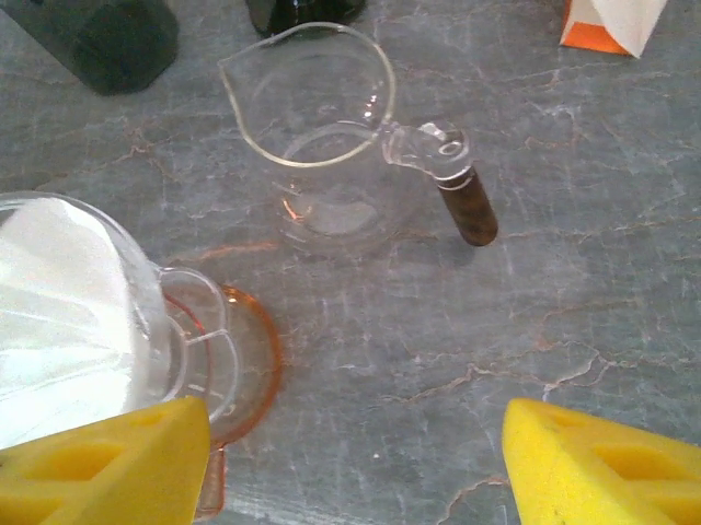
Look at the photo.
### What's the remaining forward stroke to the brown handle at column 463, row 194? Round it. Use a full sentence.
The axial distance from the jaws to the brown handle at column 463, row 194 is 13cm.

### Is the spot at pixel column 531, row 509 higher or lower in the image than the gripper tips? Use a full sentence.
The spot at pixel column 531, row 509 is lower in the image.

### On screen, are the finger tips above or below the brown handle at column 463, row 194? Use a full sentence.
The finger tips appear below the brown handle at column 463, row 194 in the photo.

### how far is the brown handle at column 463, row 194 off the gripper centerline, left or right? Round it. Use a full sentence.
Laterally, the brown handle at column 463, row 194 lies away from the gripper tips by 5cm to the right.

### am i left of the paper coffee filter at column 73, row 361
no

